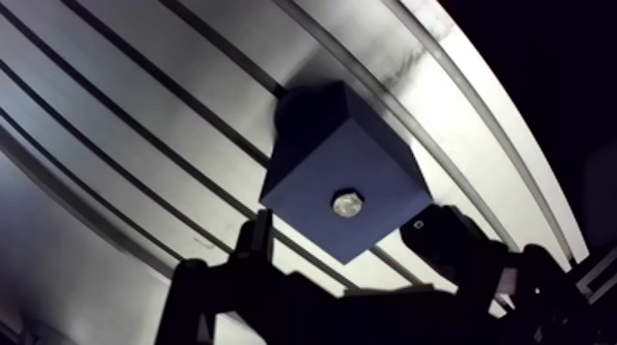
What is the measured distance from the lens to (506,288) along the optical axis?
0.12 metres

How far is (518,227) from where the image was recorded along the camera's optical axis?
11.38 inches

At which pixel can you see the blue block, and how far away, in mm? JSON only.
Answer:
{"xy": [376, 165], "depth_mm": 189}

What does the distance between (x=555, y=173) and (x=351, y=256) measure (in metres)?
0.22

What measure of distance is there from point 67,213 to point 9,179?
8.7cm

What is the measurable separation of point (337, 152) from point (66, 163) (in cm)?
26.6

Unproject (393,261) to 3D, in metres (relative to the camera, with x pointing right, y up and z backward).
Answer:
(0.095, -0.083, -0.327)

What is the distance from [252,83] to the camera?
0.24 metres

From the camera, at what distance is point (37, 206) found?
308mm

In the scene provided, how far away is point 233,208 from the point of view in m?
0.30

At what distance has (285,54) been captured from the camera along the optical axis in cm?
22.8

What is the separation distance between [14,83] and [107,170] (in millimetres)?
134

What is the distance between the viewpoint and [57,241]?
335mm

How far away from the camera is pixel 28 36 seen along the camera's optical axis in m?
0.23

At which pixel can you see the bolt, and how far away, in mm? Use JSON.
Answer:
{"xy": [346, 202], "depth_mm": 201}

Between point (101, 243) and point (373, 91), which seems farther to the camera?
point (101, 243)

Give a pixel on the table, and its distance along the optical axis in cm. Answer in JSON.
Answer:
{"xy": [138, 100], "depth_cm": 25.3}

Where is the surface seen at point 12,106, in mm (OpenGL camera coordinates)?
(-281, 69, -261)

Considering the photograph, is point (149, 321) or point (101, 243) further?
point (149, 321)

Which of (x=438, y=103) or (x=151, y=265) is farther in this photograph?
(x=151, y=265)
